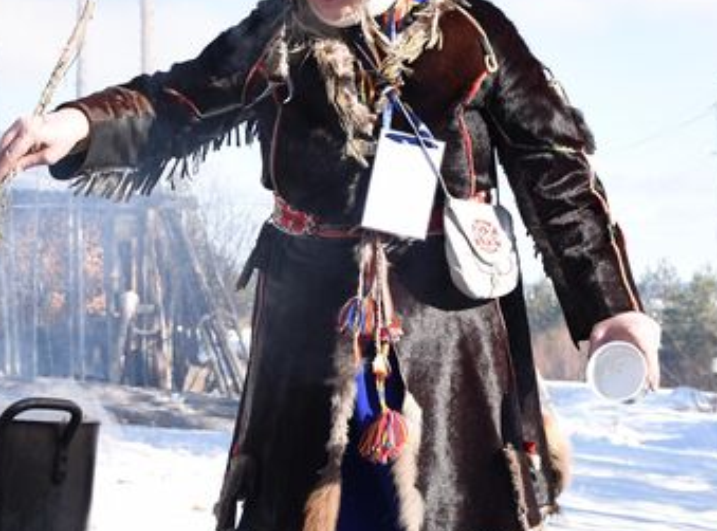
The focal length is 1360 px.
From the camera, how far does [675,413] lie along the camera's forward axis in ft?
86.2

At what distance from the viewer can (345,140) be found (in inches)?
113

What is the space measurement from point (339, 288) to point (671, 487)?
38.6 feet

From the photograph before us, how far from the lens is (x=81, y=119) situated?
2934mm

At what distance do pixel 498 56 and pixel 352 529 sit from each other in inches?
42.2

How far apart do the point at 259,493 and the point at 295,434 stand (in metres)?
0.16

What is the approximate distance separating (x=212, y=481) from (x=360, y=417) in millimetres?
9037

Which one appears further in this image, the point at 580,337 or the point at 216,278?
the point at 216,278

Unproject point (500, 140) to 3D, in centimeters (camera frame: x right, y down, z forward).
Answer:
(31, -28, 307)

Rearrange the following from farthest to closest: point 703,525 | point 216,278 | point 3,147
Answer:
point 216,278 > point 703,525 > point 3,147

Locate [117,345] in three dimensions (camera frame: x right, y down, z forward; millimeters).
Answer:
(-3680, 1225, 20622)

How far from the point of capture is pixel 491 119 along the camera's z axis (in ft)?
10.0

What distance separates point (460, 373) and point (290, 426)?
374mm

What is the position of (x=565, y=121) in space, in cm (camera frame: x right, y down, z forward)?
(45, -31, 303)

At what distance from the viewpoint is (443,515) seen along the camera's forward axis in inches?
110

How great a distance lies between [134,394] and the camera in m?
18.4

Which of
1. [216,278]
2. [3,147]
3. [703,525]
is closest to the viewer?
[3,147]

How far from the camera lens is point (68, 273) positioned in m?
20.3

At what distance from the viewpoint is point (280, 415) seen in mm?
2869

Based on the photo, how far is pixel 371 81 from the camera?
2903 mm

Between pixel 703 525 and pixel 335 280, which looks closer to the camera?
pixel 335 280

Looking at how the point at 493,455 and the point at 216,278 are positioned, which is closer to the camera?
the point at 493,455

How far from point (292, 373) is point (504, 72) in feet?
2.63
